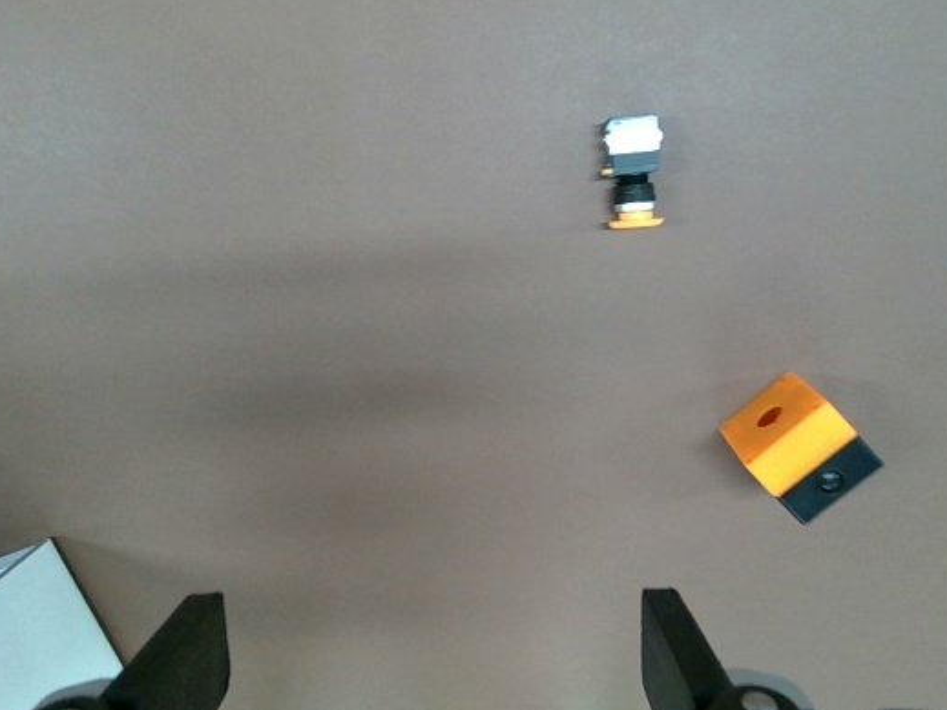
- Please report the distance between the lens and the orange cube. Roughly is fine.
- 49 cm
- Please say if the orange cube is on the left or right of the tool.
- Right
